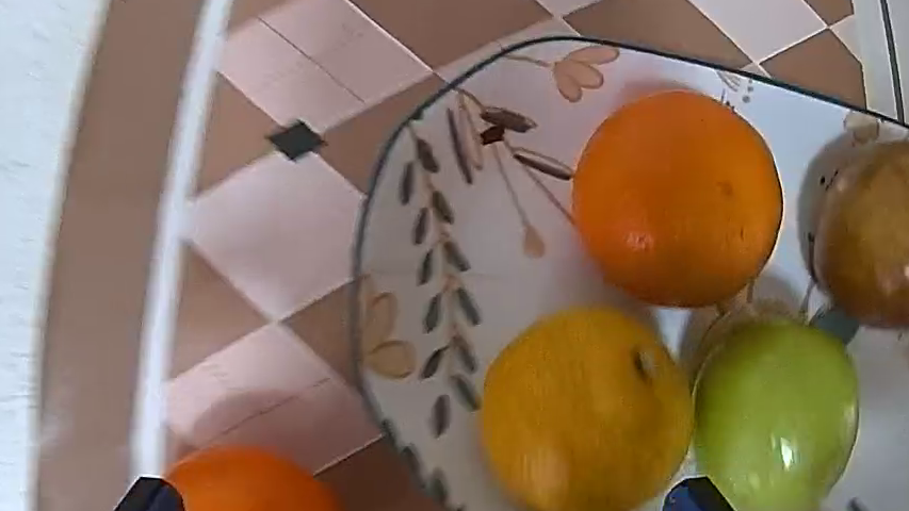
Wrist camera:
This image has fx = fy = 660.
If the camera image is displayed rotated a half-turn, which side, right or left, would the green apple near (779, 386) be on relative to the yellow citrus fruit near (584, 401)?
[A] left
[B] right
A
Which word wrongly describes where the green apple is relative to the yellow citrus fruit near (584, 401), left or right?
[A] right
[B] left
B
